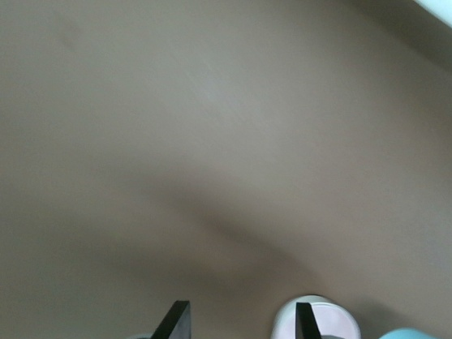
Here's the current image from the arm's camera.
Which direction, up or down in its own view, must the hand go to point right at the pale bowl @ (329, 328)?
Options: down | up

down

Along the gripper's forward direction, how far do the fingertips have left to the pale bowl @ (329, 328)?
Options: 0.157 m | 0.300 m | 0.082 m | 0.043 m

0.300 m

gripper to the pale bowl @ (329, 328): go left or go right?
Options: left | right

right

